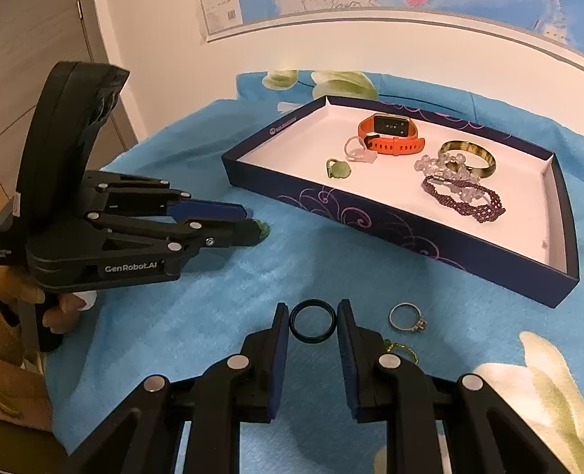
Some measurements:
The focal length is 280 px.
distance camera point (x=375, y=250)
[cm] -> 17.6 cm.
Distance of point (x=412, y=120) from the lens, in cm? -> 26.1 cm.
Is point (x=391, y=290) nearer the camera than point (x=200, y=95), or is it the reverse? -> Point (x=391, y=290).
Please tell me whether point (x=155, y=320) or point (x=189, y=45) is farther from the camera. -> Point (x=189, y=45).
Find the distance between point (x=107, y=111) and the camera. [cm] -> 12.4 cm.
